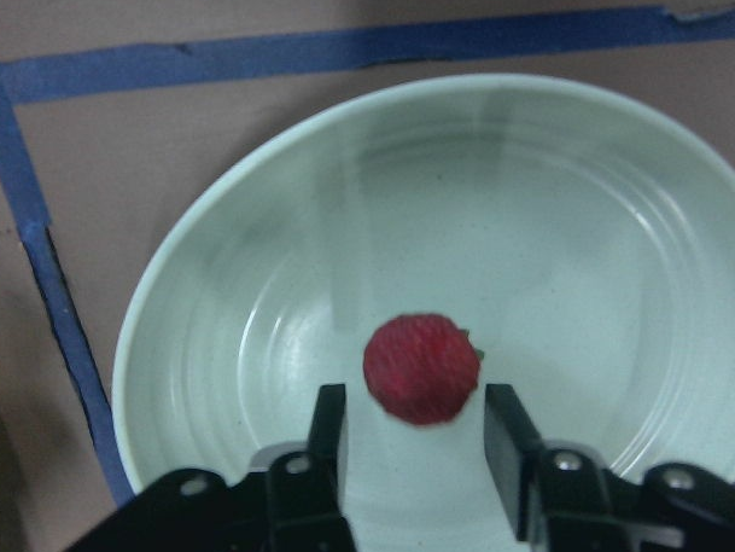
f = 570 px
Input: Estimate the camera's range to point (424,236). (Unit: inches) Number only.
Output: 6.2
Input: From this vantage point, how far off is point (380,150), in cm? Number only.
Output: 13.9
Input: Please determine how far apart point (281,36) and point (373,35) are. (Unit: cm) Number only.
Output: 2.3
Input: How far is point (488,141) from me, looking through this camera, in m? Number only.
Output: 0.142
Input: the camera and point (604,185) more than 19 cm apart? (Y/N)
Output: N
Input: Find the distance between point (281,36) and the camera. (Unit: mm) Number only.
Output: 140
